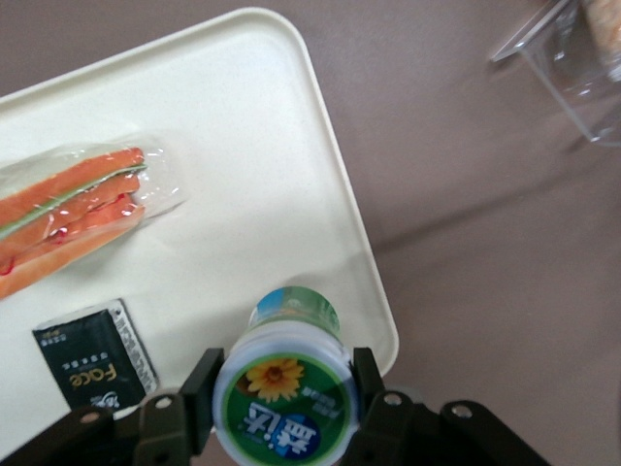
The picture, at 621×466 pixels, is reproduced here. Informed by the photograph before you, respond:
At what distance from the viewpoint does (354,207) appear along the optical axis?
25.1 centimetres

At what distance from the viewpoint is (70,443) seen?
0.294 feet

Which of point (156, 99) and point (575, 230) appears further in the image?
point (575, 230)

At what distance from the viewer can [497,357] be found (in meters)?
0.286

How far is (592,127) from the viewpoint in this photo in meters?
0.250

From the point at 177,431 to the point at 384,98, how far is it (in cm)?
22.3

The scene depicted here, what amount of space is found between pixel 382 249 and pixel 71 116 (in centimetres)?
22.8

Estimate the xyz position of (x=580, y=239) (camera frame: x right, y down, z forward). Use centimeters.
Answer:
(19.2, 0.4, 26.8)

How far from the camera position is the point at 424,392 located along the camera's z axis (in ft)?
0.954

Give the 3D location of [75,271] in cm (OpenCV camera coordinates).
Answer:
(-17.1, 2.7, 26.5)

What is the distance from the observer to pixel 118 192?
23.4 centimetres

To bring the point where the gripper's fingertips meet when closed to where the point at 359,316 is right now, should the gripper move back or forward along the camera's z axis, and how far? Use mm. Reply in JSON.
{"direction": "forward", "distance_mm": 118}

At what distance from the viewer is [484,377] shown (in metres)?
0.289

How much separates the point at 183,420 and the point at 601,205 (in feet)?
0.973

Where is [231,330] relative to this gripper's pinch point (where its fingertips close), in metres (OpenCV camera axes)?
(-0.052, 0.018, 0.120)

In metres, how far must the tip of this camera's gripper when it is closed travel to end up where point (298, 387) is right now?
0.024

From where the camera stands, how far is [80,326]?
0.807 feet

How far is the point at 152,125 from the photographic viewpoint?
0.807 ft

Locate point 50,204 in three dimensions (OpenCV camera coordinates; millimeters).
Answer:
(-135, -15, 189)

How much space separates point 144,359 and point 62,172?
14.5 centimetres

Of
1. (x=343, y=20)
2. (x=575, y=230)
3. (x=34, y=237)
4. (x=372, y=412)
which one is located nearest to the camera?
(x=372, y=412)

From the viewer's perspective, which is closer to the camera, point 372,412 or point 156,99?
point 372,412

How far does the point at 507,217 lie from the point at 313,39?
0.181 meters

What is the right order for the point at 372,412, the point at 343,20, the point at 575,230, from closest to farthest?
1. the point at 372,412
2. the point at 343,20
3. the point at 575,230

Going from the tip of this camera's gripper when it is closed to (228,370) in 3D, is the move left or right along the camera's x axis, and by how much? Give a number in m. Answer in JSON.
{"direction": "left", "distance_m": 0.021}

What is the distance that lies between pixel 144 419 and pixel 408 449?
68mm
